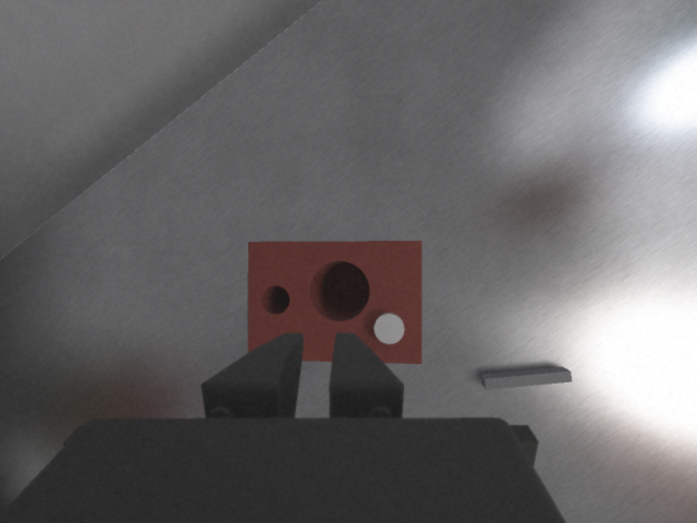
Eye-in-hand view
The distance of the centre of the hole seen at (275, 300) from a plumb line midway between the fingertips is 0.055 m.
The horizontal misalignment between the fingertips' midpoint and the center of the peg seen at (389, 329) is 0.032 m.
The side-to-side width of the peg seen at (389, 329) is 0.021 m.
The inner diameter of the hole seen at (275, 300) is 0.021 m.
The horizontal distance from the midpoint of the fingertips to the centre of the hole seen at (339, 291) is 0.012 m.
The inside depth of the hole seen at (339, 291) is 0.059 m.
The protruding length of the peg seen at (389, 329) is 0.008 m.
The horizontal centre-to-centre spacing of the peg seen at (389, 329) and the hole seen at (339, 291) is 0.044 m.
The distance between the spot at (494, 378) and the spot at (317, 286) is 0.174 m.
